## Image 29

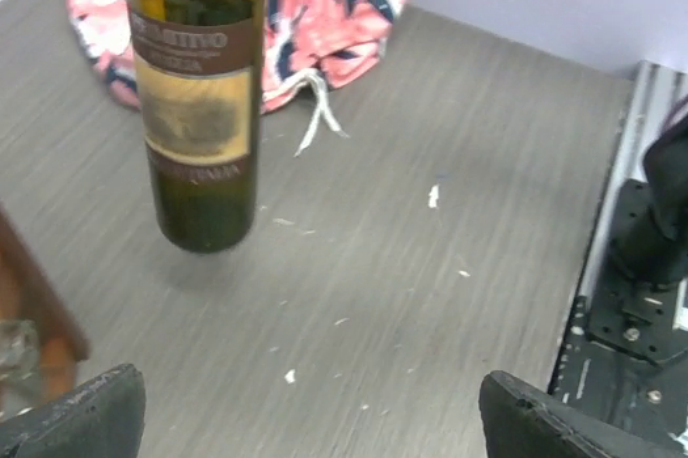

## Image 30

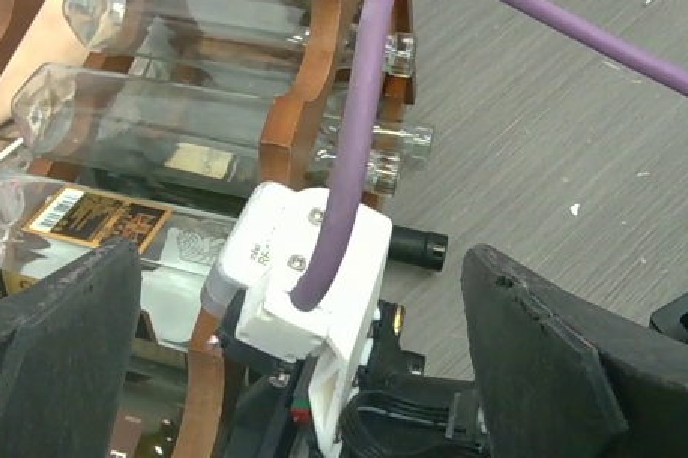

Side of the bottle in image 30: left.
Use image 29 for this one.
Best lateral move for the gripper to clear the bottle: right.
